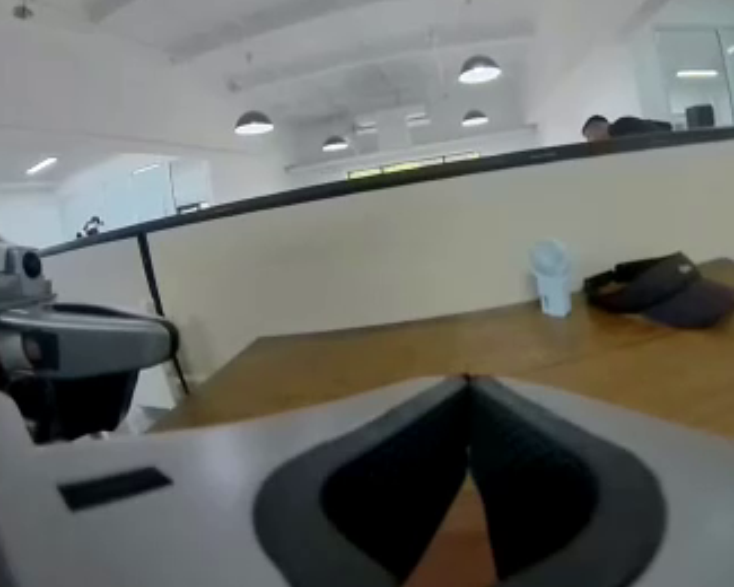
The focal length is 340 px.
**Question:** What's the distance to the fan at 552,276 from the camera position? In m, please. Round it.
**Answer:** 0.5 m.

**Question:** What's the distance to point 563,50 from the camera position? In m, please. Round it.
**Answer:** 3.0 m.

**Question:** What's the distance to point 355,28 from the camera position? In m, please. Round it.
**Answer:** 3.7 m.

